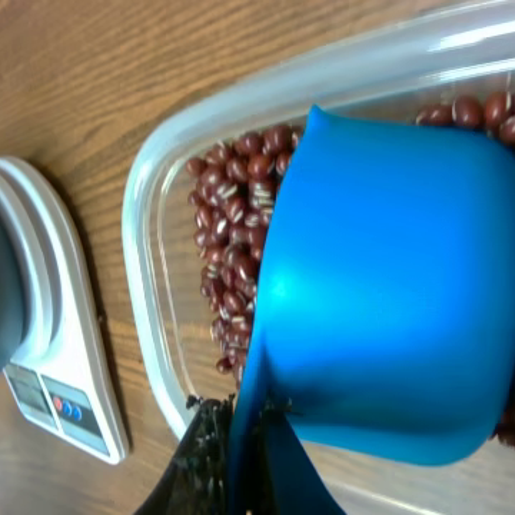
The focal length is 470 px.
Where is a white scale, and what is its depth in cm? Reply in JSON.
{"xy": [59, 379], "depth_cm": 33.1}
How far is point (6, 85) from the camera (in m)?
0.33
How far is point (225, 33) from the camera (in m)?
0.20
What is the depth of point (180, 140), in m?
0.13
